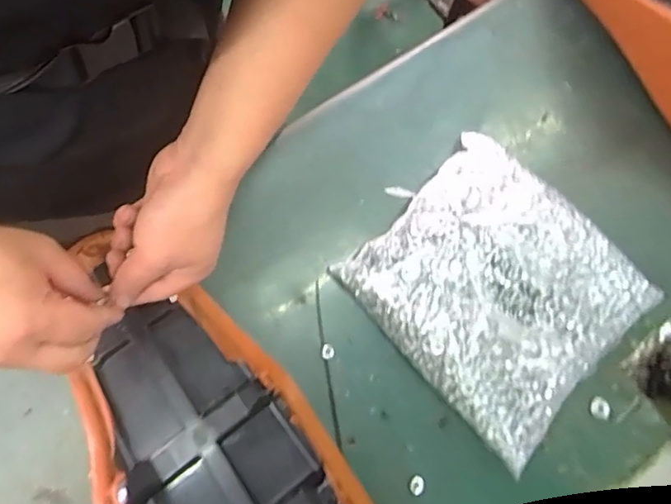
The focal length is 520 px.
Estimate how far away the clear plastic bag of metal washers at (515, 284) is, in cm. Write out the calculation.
Edges: (410, 197), (590, 374)
Real size: about 25.9 cm
Apparent size = sqrt((590 - 410)^2 + (374 - 197)^2) = 252 px
Distance from the camera = focal length * real size / apparent size = 520 * 25.9 / 252 = 53.4 cm
